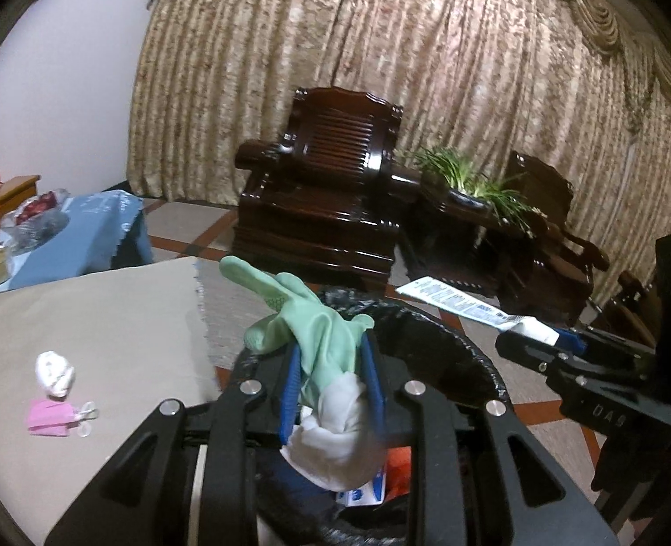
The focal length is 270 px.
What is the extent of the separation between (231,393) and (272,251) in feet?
4.04

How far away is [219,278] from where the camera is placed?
1235mm

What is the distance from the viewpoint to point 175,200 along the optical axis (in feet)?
6.49

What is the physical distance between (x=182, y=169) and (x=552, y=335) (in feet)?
7.88

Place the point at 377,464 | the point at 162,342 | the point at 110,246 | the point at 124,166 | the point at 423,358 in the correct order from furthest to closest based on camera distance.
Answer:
the point at 124,166
the point at 110,246
the point at 423,358
the point at 162,342
the point at 377,464

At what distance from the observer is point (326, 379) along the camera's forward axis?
101 millimetres

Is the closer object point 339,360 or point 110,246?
point 339,360

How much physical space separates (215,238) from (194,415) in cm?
165.3

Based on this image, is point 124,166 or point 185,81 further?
point 124,166

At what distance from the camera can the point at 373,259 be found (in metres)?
1.24

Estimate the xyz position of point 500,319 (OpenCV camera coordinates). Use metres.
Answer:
(0.113, 0.032, 0.159)

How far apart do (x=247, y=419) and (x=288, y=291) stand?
0.07 meters

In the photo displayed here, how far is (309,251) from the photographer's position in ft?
4.08

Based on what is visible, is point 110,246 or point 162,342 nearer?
point 162,342

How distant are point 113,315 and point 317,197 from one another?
48.75 inches

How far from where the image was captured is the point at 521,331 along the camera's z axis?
153mm

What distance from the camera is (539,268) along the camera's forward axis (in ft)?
4.11

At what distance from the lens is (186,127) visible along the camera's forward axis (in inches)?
66.28

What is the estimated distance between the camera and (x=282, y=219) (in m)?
1.19

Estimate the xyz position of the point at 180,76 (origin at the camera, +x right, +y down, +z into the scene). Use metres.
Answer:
(-1.228, -1.559, 1.455)

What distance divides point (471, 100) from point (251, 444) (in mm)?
2124

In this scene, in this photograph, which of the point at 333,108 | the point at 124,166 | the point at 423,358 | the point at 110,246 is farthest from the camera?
the point at 124,166

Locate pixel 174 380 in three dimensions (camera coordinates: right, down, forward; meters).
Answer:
(-0.186, 0.124, 0.255)
